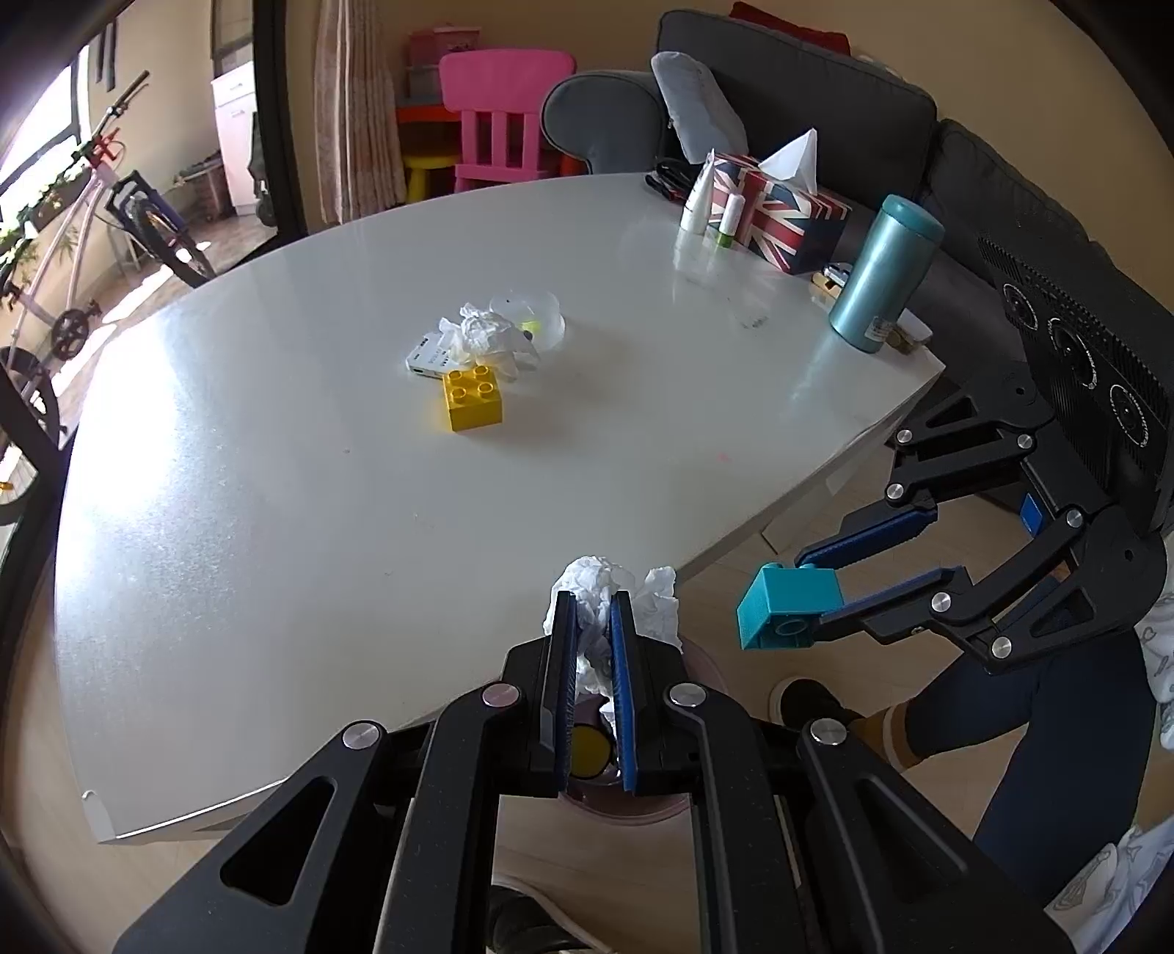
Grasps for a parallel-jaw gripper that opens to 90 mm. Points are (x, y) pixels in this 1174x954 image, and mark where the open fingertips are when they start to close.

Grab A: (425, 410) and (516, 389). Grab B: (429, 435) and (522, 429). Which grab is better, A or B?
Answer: A

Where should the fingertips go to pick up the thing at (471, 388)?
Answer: [[430, 412], [514, 396]]

